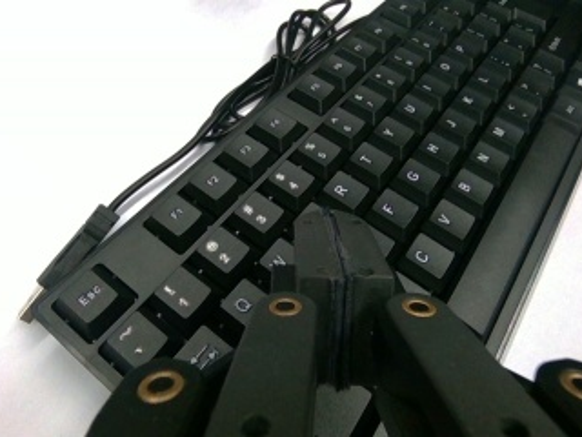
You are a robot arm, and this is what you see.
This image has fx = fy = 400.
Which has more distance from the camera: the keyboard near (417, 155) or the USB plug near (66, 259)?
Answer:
the keyboard
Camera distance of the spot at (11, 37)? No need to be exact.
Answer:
approximately 0.23 metres
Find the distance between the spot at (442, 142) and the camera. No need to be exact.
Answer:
approximately 0.17 metres
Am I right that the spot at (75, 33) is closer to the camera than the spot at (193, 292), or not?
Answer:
no
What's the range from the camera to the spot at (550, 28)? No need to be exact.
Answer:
approximately 0.22 metres
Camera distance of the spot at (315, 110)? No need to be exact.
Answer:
approximately 0.18 metres
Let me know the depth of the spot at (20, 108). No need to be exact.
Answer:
approximately 0.20 metres
